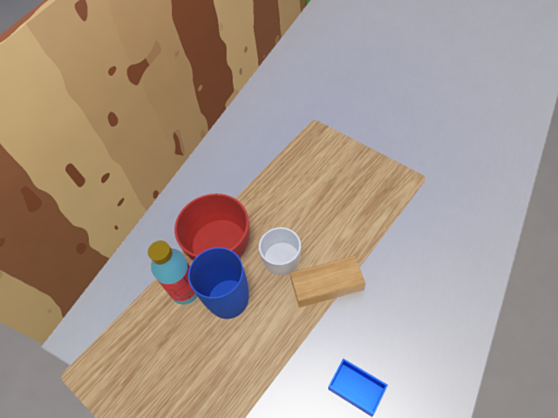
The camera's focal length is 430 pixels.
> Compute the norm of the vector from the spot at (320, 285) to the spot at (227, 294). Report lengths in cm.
15.1 cm
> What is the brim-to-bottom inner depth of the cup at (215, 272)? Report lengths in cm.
10.1 cm
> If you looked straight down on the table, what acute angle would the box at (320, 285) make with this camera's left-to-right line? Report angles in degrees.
14°
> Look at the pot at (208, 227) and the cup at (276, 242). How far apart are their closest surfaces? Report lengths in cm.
2.0 cm
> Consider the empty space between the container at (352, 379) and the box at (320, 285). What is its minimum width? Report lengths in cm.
9.4 cm
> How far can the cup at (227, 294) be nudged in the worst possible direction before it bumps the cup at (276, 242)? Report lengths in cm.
3.8 cm
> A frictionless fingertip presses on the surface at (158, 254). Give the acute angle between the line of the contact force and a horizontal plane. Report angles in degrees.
89°
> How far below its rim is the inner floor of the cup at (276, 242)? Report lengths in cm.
4.4 cm
